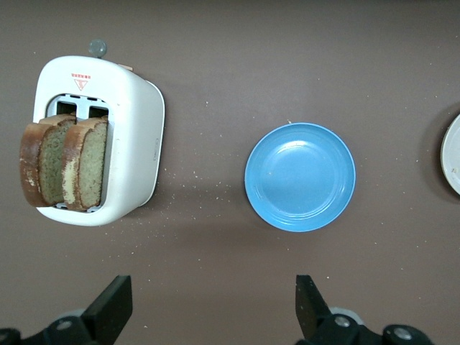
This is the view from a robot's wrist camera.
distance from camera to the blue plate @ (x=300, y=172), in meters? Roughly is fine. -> roughly 0.52 meters
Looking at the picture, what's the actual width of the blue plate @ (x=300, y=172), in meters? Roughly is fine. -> roughly 0.20 meters
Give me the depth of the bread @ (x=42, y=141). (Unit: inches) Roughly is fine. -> roughly 12 inches
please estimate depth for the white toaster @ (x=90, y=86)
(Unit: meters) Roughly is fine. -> roughly 0.35 meters
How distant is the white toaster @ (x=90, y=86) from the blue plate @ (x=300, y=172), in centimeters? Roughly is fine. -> roughly 36 centimeters
